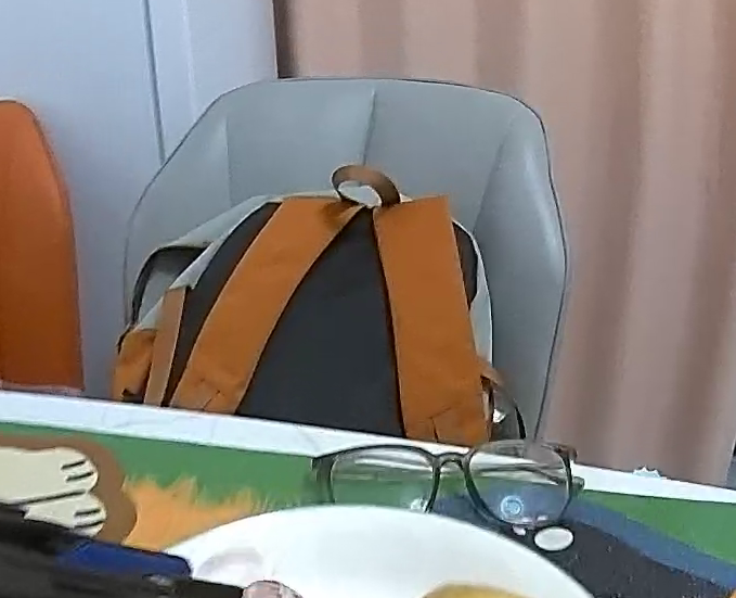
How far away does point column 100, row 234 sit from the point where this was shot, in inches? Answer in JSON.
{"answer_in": 42.7}
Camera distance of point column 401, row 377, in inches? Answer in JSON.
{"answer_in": 26.0}
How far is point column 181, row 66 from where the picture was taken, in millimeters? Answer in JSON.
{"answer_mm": 1019}
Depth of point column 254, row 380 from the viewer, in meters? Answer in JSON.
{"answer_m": 0.674}
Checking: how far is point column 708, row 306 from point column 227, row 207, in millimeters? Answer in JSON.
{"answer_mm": 983}
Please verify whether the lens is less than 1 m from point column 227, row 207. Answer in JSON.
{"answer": true}
